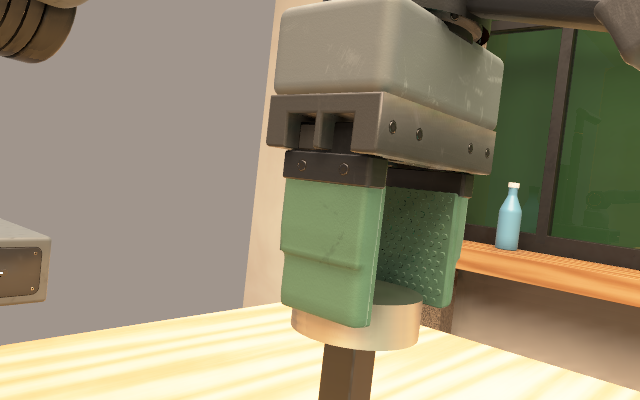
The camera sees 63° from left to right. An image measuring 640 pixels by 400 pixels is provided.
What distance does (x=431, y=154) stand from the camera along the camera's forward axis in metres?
0.194

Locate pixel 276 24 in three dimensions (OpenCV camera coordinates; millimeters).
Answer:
(-218, -881, 2599)

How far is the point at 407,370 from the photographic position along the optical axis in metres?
0.637

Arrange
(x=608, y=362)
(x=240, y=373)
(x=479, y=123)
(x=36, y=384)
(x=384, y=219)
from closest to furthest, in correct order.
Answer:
(x=479, y=123), (x=384, y=219), (x=36, y=384), (x=240, y=373), (x=608, y=362)

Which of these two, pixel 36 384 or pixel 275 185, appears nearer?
pixel 36 384

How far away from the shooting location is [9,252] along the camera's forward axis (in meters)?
0.587

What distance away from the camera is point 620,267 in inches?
60.78

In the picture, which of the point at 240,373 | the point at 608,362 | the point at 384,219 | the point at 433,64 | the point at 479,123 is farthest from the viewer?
the point at 608,362

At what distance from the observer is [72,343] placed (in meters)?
0.601

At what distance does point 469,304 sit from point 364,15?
72.67 inches

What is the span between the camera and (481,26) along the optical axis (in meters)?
0.204

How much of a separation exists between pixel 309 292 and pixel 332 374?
0.550 feet

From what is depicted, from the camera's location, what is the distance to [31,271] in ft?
1.991

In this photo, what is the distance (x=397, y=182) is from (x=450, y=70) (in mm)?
70

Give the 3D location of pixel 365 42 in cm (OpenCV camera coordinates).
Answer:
(1.5, -5.2, 17.1)

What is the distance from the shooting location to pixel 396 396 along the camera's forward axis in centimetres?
55.4

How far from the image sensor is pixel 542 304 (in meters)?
1.720

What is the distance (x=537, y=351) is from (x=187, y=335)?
1419 mm

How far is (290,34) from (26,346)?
0.546 m

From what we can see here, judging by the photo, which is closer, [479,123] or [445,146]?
[445,146]

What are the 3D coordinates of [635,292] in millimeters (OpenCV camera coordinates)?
(798, 234, 1309)

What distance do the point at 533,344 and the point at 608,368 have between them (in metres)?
0.226

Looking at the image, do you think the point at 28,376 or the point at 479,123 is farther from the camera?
the point at 28,376
